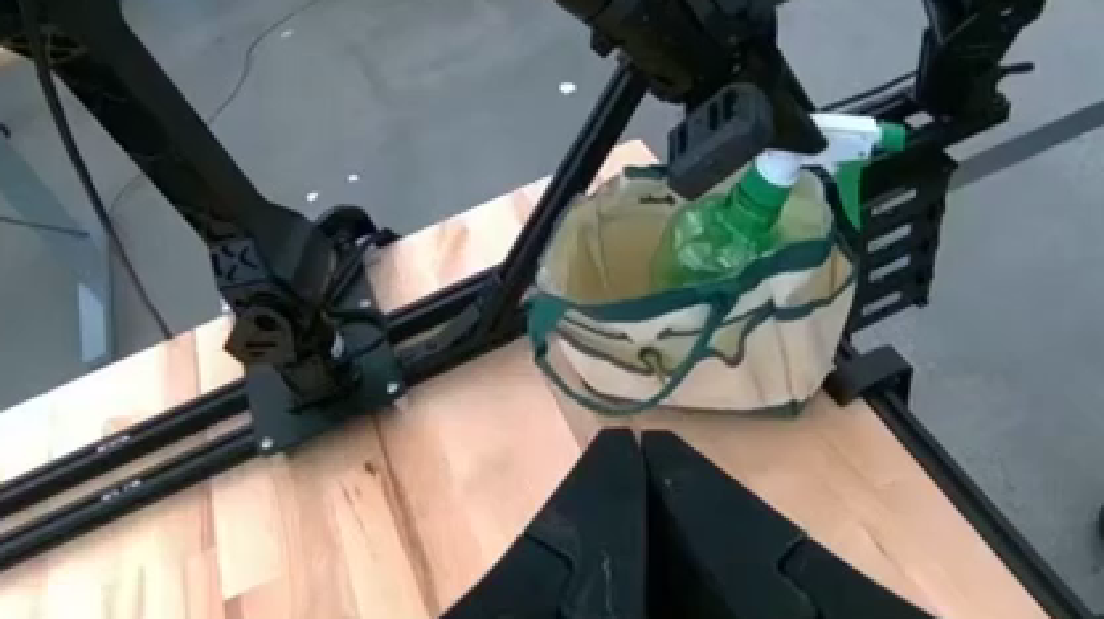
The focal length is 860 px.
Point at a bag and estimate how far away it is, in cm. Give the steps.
Location: (724, 345)
Endpoints: (536, 290), (851, 290)
Apparent span = 851 - 536 = 315 px
True span ≈ 20.1 cm
Distance from the camera = focal length * true span / apparent span = 860 * 20.1 / 315 = 54.9 cm
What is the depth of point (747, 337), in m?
0.528
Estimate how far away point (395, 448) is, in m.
0.670
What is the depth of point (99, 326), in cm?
216.3
